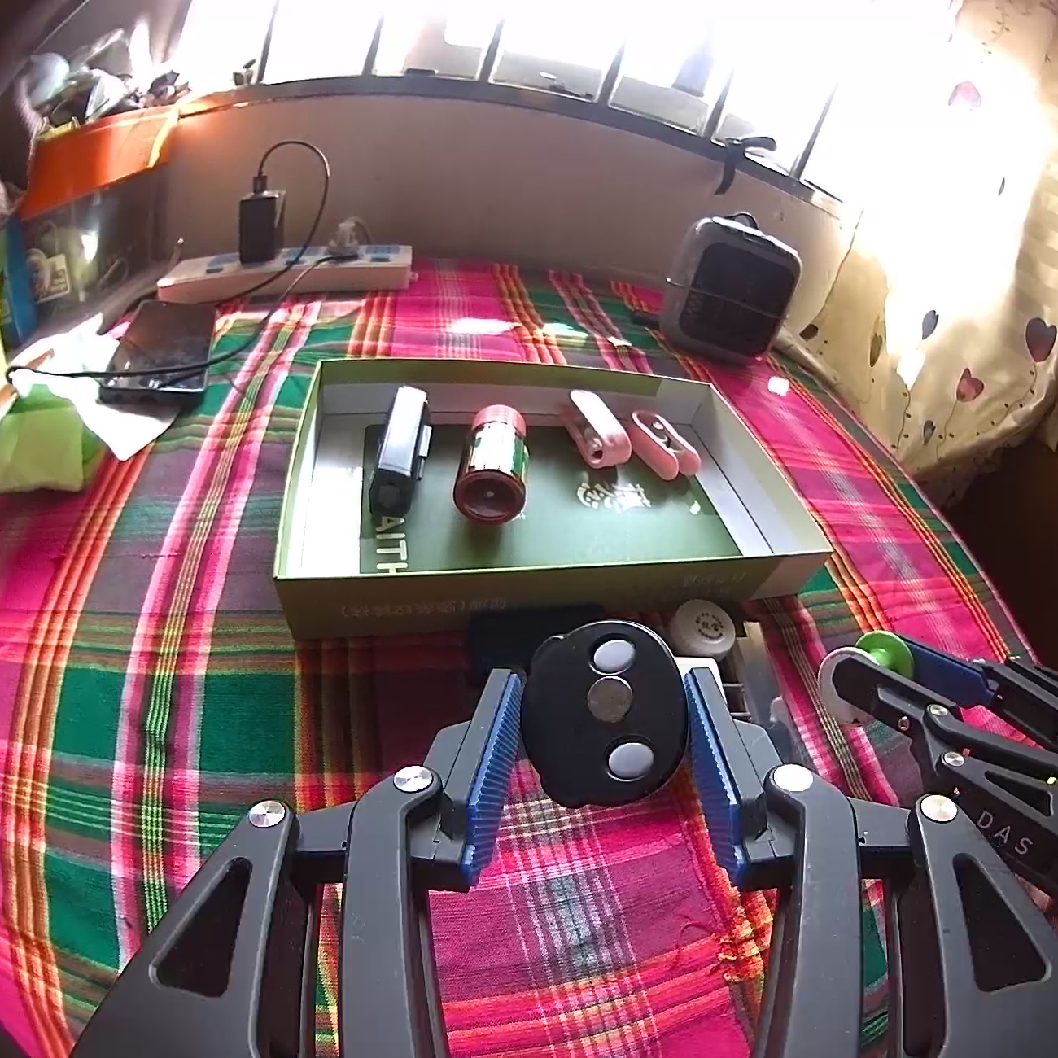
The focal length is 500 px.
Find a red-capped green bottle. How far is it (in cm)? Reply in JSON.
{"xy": [492, 470], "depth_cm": 20.0}
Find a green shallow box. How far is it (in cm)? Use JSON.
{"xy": [515, 585], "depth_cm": 17.0}
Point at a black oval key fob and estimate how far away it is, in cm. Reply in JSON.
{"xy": [604, 734], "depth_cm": 11.0}
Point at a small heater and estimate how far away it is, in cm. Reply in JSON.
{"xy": [730, 290], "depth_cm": 39.9}
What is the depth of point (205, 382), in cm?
22.2
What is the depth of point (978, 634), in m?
0.29
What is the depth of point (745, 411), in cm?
38.9
